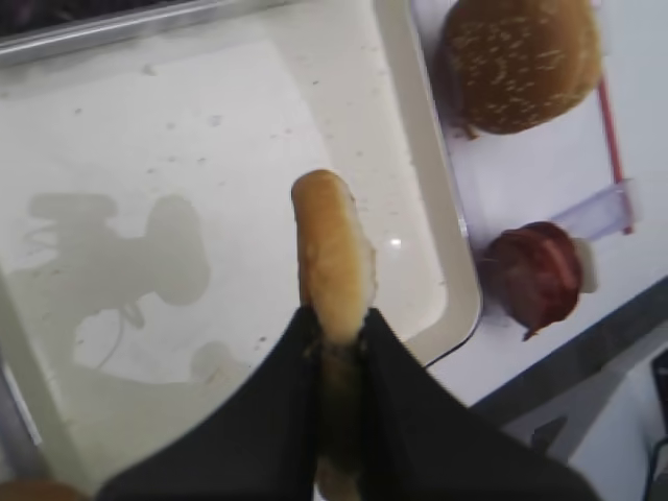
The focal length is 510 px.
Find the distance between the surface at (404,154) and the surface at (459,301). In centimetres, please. Just about 10.6cm.
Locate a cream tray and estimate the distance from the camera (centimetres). (210,156), 27.8cm
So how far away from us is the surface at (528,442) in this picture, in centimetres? Depth: 46.8cm.
